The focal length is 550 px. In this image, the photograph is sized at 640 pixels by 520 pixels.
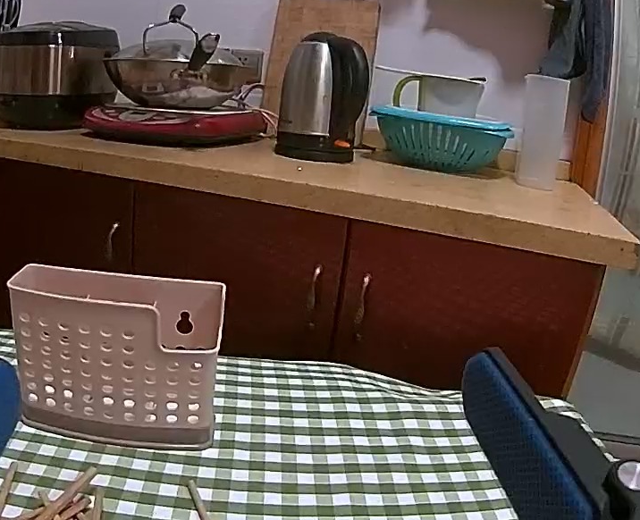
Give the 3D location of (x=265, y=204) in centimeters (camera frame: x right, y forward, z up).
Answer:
(-7.9, 78.7, 8.0)

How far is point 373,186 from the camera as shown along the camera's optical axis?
30.93 inches

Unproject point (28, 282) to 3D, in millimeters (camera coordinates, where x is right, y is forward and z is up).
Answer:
(-259, 442, -25)

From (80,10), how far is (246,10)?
1.805 ft

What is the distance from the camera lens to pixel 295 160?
0.939 meters

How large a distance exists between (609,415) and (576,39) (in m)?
1.107

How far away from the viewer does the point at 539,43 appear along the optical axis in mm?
1096

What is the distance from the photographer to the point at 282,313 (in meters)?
0.827

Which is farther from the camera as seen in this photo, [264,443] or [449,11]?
[449,11]

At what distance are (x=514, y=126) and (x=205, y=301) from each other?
0.939 meters

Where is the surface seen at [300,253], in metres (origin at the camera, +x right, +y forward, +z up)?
(-0.028, 0.792, 0.010)

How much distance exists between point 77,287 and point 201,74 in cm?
62.4

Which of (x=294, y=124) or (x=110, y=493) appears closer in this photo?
(x=110, y=493)

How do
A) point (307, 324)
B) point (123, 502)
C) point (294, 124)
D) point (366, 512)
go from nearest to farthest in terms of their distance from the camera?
point (123, 502)
point (366, 512)
point (307, 324)
point (294, 124)

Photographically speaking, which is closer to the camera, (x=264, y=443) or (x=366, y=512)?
(x=366, y=512)

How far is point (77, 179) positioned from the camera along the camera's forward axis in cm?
87.4

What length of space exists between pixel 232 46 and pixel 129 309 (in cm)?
106.4

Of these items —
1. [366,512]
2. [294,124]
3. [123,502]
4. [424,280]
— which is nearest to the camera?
[123,502]

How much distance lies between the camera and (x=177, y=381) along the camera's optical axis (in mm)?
442

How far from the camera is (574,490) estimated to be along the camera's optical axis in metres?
0.078

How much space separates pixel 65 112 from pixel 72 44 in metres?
0.149

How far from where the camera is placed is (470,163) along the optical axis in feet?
3.238

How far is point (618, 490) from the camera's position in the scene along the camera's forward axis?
2.90 inches
